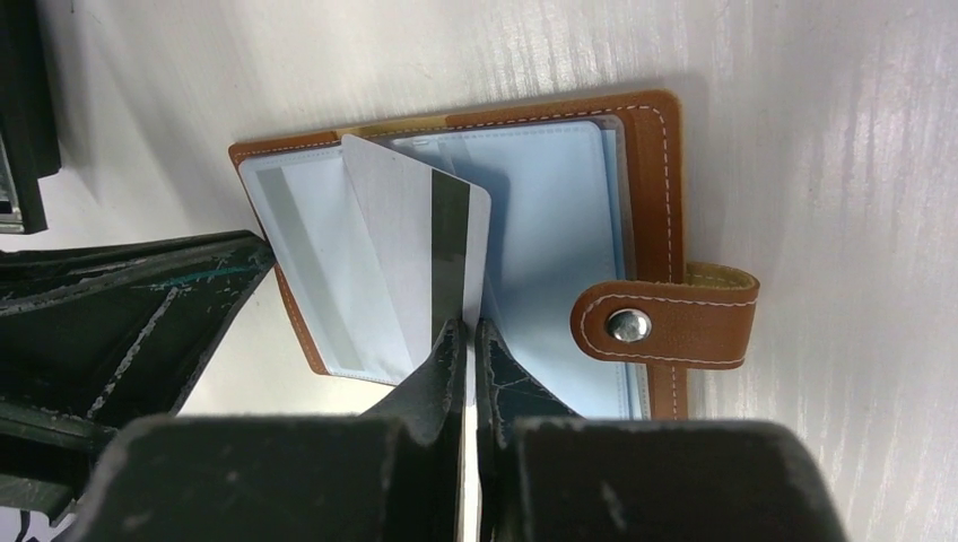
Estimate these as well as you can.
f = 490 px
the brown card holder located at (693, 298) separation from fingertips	64 mm
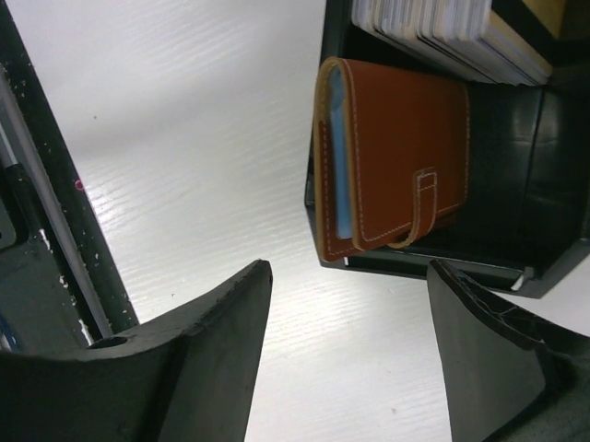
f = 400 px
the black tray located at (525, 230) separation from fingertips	124 mm
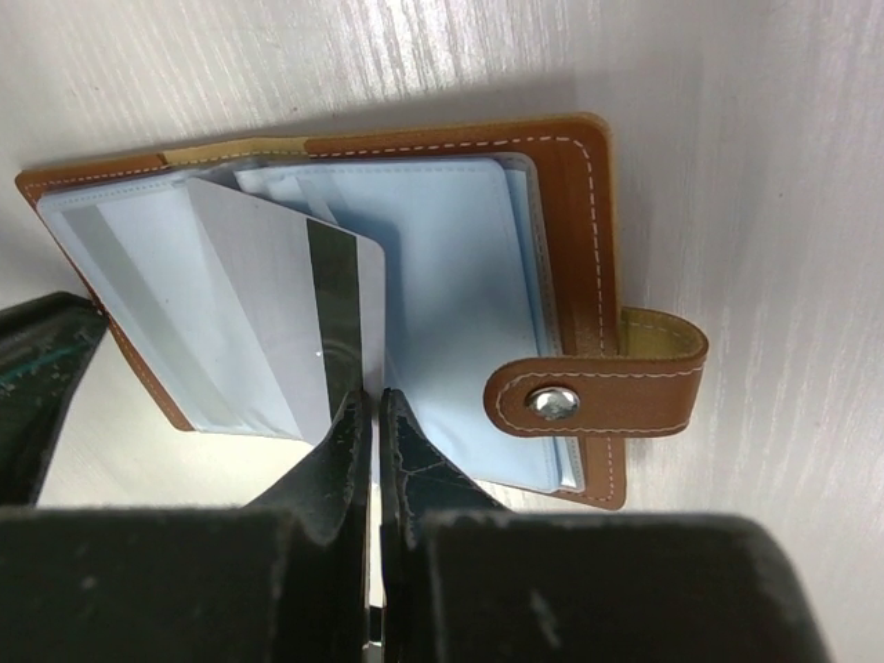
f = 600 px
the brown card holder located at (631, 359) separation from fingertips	62 mm
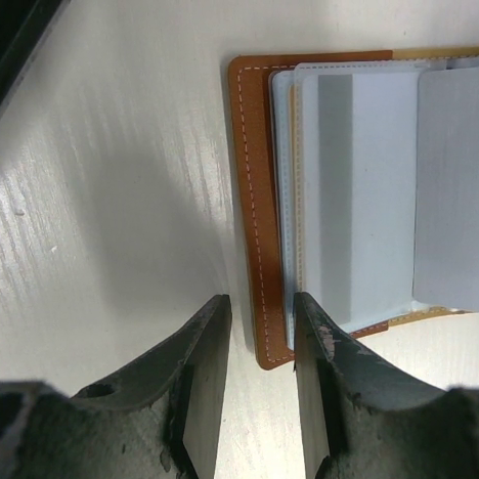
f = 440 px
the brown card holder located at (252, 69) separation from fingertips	73 mm
